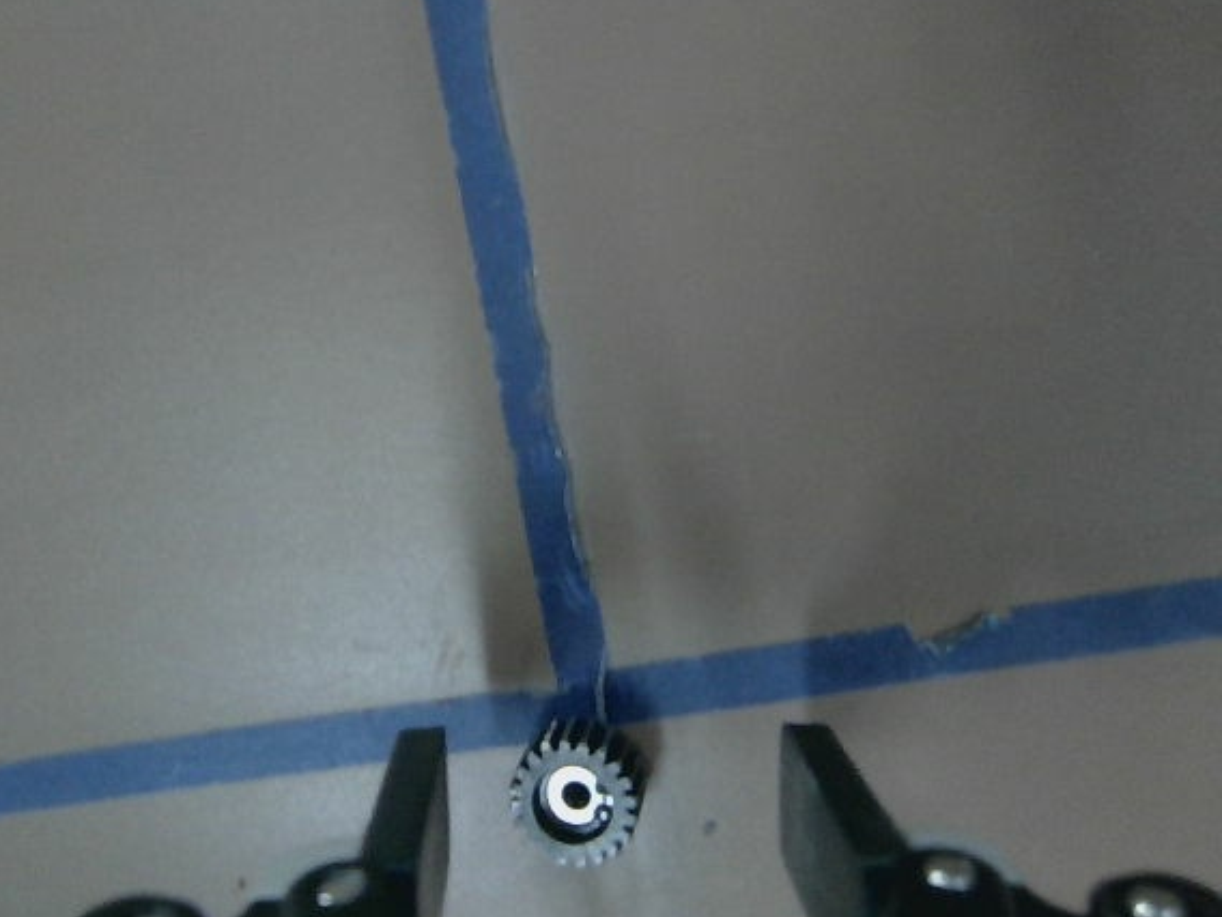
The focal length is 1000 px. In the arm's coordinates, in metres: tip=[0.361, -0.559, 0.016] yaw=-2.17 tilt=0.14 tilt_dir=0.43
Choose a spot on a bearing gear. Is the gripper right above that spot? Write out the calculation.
Bearing gear: at (579, 780)
Going straight down, the gripper lands at: (614, 770)
Offset right in the picture: about -0.006 m
Offset up in the picture: about -0.003 m
Picture right, in the arm's axes = (cos(yaw), sin(yaw)) = (cos(-2.17), sin(-2.17)) = (-0.564, -0.826)
Picture up, in the arm's axes = (-sin(yaw), cos(yaw)) = (0.826, -0.564)
Move = offset right * picture right + offset up * picture up = -0.006 * (-0.564, -0.826) + (-0.003) * (0.826, -0.564) = (0.001, 0.007) m
Goal = tip + move = (0.361, -0.559) + (0.001, 0.007) = (0.362, -0.552) m
Length of the move = sqrt(0.001^2 + 0.007^2) = 0.007 m
Lined up (within 0.02 m)? 0.007 < 0.02, so yes
